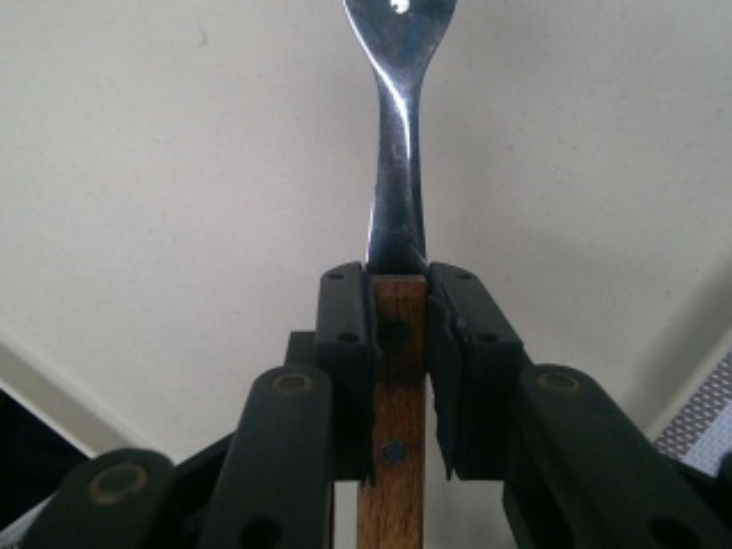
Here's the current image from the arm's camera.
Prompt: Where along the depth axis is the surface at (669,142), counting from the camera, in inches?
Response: The surface at (669,142) sits about 5.0in away.

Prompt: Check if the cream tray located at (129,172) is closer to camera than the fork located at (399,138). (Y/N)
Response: N

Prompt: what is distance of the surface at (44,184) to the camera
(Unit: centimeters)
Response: Maybe 17.5cm.

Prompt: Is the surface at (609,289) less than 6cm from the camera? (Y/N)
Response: N

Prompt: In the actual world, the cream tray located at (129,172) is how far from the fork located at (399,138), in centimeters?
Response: That's roughly 11.5cm.

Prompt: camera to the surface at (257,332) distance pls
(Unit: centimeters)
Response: The camera is 16.2cm from the surface at (257,332).

